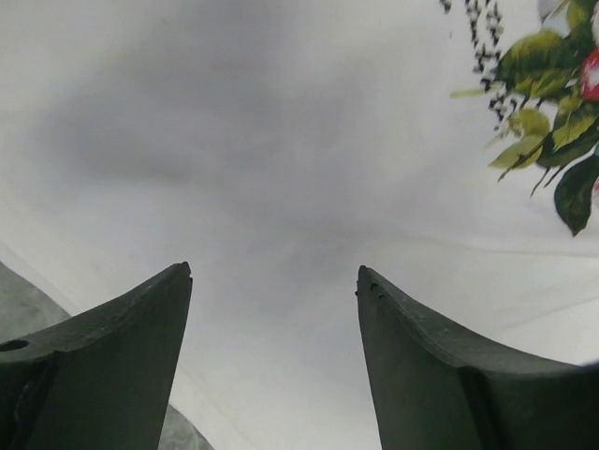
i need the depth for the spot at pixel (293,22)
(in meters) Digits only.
0.174
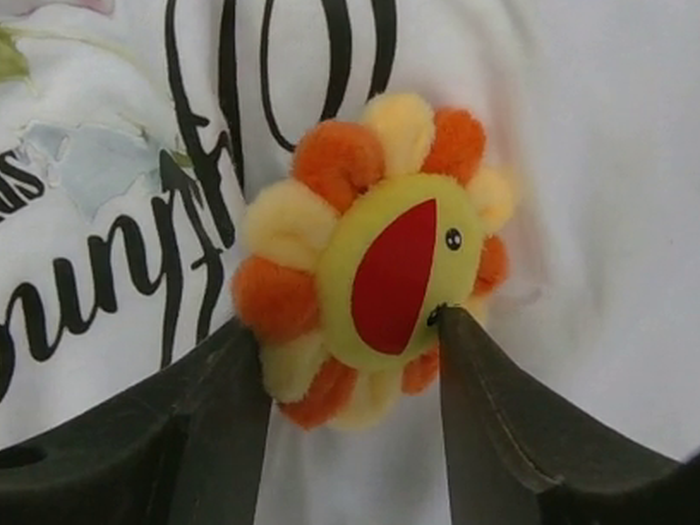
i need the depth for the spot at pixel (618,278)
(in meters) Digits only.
0.169
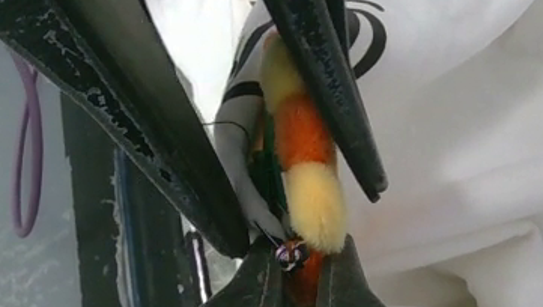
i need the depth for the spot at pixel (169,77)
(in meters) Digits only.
0.130
